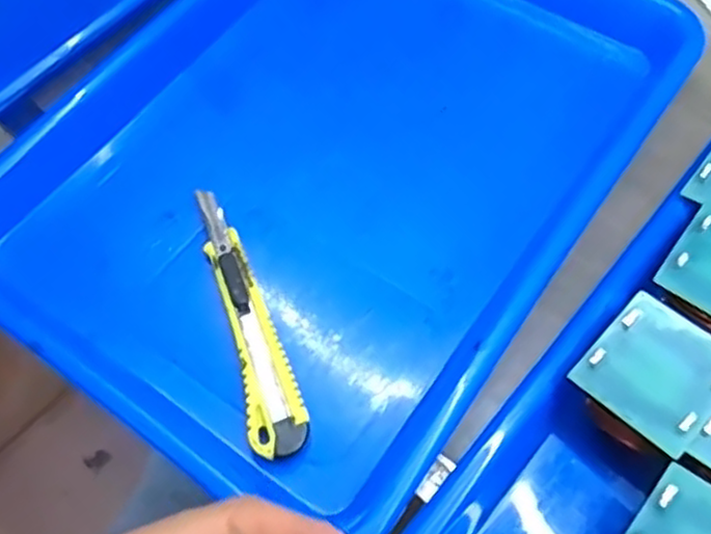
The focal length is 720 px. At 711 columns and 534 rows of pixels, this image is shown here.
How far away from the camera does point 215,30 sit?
1.363 ft

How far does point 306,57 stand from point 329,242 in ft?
0.40

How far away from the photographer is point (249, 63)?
0.42 metres

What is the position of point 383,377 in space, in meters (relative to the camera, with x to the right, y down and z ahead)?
(0.012, 0.049, 0.319)

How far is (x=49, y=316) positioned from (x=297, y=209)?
0.13m

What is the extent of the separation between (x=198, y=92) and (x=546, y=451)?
262 mm

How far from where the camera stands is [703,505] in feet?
0.79

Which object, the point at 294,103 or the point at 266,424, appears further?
the point at 294,103

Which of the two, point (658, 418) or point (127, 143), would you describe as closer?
point (658, 418)

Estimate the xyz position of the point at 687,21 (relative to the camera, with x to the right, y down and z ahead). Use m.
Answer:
(0.170, -0.125, 0.371)

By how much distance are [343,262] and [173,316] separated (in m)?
0.09

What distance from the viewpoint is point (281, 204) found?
14.97 inches

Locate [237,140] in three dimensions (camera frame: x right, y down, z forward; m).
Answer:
(-0.064, -0.069, 0.394)

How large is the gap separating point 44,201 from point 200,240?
0.294 ft

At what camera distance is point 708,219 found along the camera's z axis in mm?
291

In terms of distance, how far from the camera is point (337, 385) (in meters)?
0.31

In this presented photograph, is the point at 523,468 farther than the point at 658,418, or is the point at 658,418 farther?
the point at 523,468

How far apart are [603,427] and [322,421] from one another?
0.12m

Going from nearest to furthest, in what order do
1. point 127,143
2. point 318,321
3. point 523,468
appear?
point 523,468 → point 318,321 → point 127,143

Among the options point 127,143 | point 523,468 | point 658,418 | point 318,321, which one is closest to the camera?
point 658,418

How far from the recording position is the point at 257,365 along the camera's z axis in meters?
0.31

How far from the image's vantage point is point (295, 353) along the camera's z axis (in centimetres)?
31.9

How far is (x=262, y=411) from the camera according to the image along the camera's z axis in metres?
0.30
